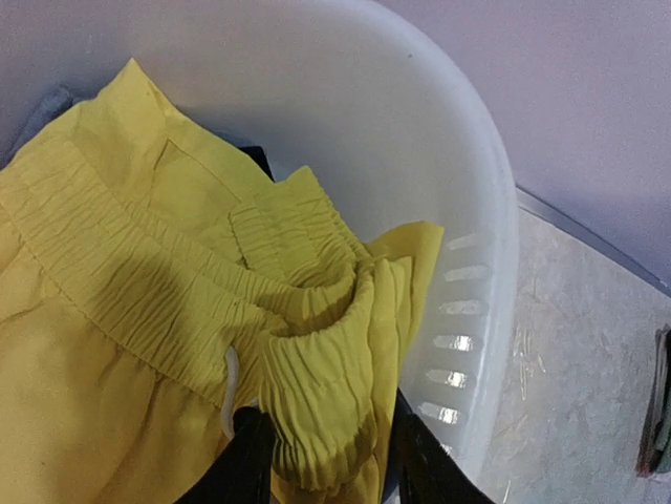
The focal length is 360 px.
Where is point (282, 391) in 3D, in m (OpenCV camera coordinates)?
(-0.013, 0.039, 0.090)

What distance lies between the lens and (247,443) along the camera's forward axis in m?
0.075

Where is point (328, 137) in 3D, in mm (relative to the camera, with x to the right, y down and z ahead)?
(-2, -54, 172)

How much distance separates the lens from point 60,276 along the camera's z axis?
11.8 cm

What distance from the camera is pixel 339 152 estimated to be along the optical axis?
17.7cm

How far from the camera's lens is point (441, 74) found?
121 mm

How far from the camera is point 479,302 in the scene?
10.7cm

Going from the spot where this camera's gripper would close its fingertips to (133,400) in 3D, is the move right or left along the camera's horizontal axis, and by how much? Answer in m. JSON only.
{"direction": "left", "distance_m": 0.083}

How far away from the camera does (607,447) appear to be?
32.7 cm

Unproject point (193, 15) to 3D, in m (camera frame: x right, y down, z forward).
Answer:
(-0.061, -0.100, 0.125)

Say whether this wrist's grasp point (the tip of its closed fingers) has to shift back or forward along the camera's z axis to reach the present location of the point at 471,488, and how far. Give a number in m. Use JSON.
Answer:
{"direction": "back", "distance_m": 0.037}

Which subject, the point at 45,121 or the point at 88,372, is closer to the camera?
the point at 88,372

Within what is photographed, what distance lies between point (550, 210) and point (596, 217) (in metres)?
0.070

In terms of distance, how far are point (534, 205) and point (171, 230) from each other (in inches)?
13.58

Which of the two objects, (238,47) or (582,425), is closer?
(238,47)

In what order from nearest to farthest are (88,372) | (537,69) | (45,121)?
(88,372)
(45,121)
(537,69)

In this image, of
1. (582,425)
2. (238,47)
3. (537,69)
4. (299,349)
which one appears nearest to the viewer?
(299,349)

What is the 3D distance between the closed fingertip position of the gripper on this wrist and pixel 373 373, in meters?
0.021

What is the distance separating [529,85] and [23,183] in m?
0.308

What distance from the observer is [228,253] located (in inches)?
6.62

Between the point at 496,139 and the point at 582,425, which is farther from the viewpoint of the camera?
the point at 582,425

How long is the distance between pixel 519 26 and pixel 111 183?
247 mm

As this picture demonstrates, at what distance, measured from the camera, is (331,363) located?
9.3cm

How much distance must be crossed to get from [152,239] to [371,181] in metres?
0.107

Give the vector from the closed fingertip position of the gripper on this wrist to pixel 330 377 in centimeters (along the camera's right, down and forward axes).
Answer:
(-0.1, -1.7, -0.1)

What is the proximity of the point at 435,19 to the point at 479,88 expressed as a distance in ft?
0.228

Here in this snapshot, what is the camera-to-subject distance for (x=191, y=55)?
147mm
